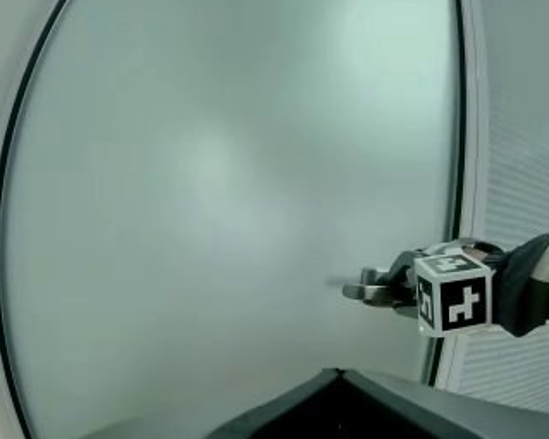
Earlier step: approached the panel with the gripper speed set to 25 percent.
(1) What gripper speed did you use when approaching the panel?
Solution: The gripper speed was set to 25 percent.
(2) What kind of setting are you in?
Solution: I'm facing a large, pale, smooth panel with dark edging, which looks like an indoor door.
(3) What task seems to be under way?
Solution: Opening a door by its handle
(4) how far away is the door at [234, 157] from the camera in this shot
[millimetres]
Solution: about 406 mm
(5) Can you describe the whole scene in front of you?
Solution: A large, pale, glossy panel with dark edging fills most of the view, curved by the wide lens. On the right, a dark gripper-like device carrying a cube with black-and-white markers is at a metal handle. A dark pointed shape pokes in at the bottom, and there is a pale, faintly striped surface on the far right.
